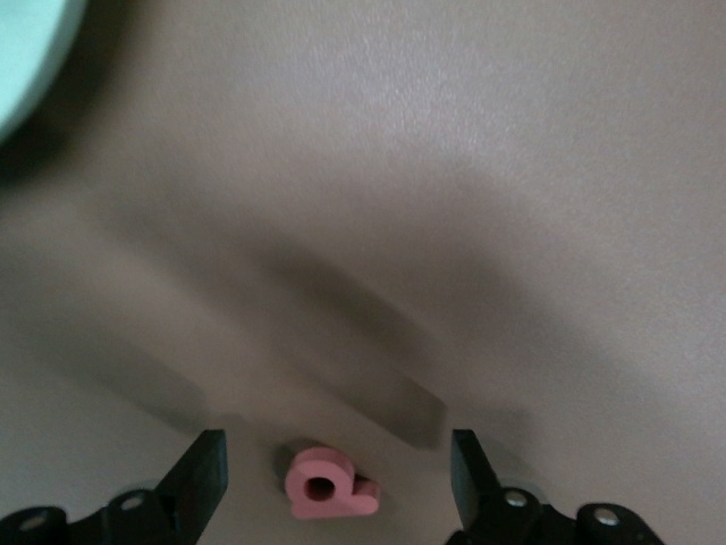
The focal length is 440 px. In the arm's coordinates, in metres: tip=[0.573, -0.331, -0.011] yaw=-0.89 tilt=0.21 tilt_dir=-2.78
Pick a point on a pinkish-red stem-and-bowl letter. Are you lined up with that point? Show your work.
Pinkish-red stem-and-bowl letter: pixel (329, 486)
Spot straight below the gripper: (338, 443)
Error right in the image ~ -0.005 m
Error up in the image ~ -0.017 m
Image right, in the arm's axes = (cos(yaw), sin(yaw)) = (cos(-0.89), sin(-0.89)) = (0.629, -0.777)
Image up, in the arm's axes = (-sin(yaw), cos(yaw)) = (0.777, 0.629)
Move = error right * image right + error up * image up = -0.005 * (0.629, -0.777) + (-0.017) * (0.777, 0.629) = (-0.016, -0.007) m
Target = tip + move = (0.573, -0.331) + (-0.016, -0.007) = (0.557, -0.338) m
Distance to move = sqrt((-0.016)**2 + (-0.007)**2) = 0.017 m
Lined up (within 0.02 m)? 0.017 < 0.02, so yes
